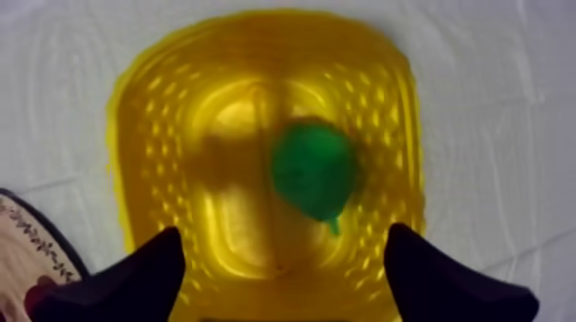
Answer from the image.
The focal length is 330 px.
The distance from the camera to the point at <357, 164> comes out to 26.7 cm.
The basket at <146, 128> lies at roughly 20.2 cm from the camera.
The pear at <315, 169> appears at a camera distance of 25.6 cm.
